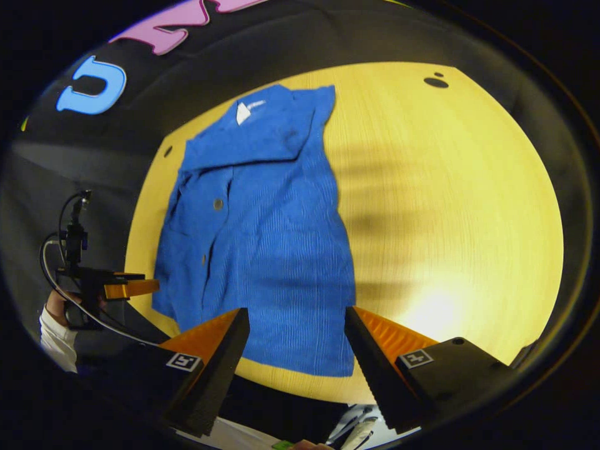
the spot at pixel (252, 224) distance from viewpoint ... 27.4 cm
the spot at pixel (387, 226)–the spot at pixel (252, 224) distance ... 17.7 cm
depth of the spot at pixel (387, 226) ... 21.4 cm
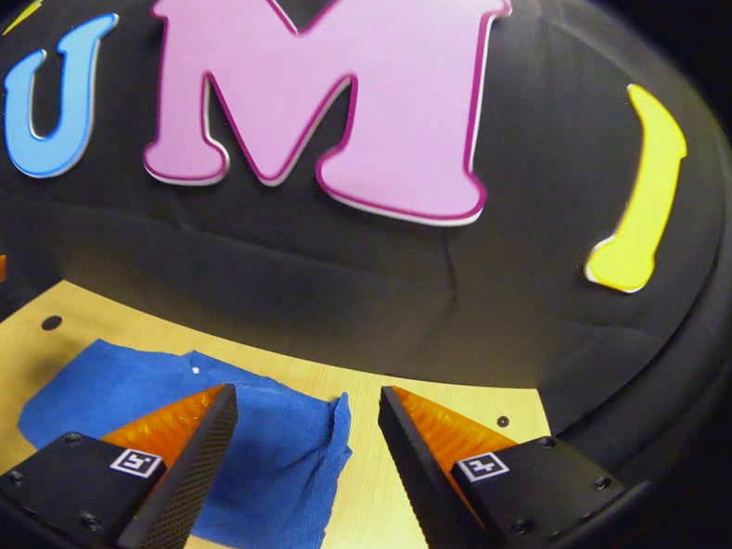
the spot at pixel (224, 325) distance from viewpoint ... 43.5 cm
the spot at pixel (431, 179)–the spot at pixel (277, 407) distance ... 36.2 cm
depth of the spot at pixel (520, 375) ... 45.3 cm
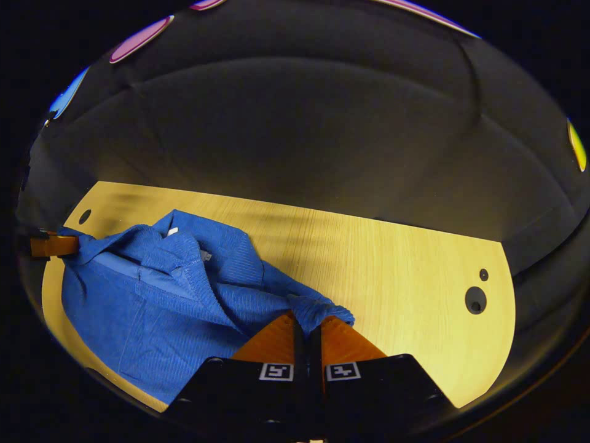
the spot at pixel (348, 194) distance from viewpoint ... 25.1 cm
the spot at pixel (295, 195)–the spot at pixel (386, 194) distance ... 12.7 cm
depth of the spot at pixel (400, 207) ... 24.7 cm
